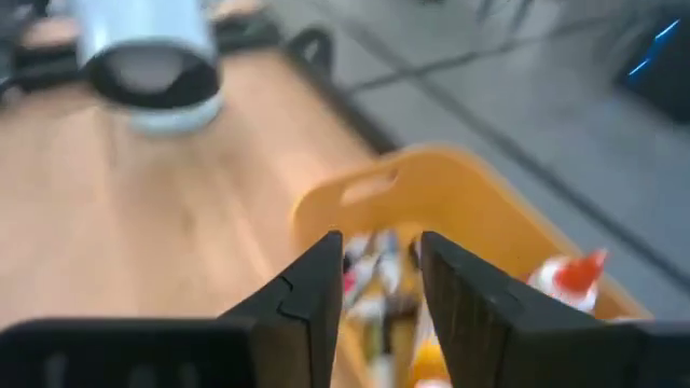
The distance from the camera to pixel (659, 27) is 2.1 m.
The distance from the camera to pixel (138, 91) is 0.3 m.
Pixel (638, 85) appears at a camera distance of 2.2 m.
